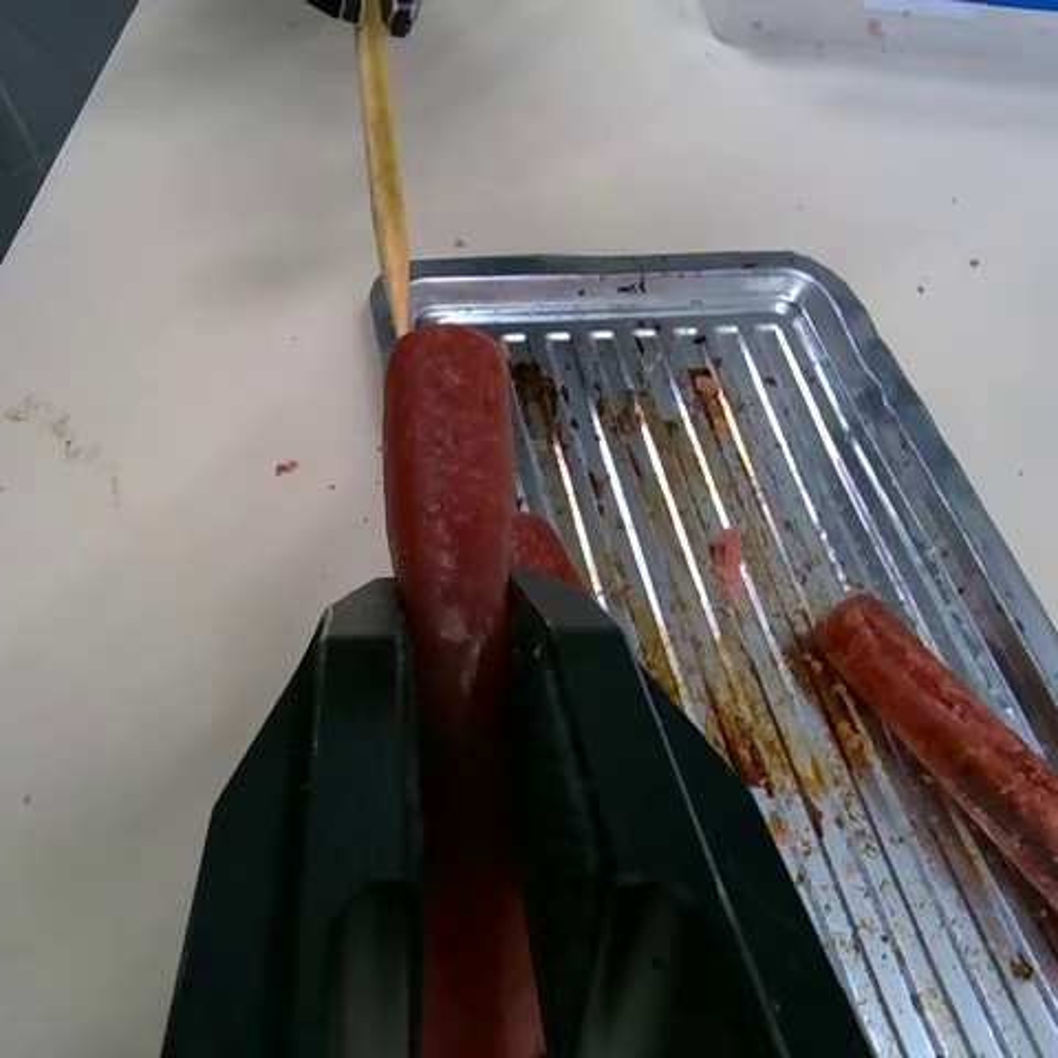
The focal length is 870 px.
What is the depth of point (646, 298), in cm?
24.0
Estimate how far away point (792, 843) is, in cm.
17.2
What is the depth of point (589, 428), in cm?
21.6
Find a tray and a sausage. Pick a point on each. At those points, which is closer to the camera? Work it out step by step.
Tray: pixel (704, 395), depth: about 22.7 cm
Sausage: pixel (1003, 783), depth: about 16.8 cm
Depths: 16.8 < 22.7
Closer to the camera: sausage
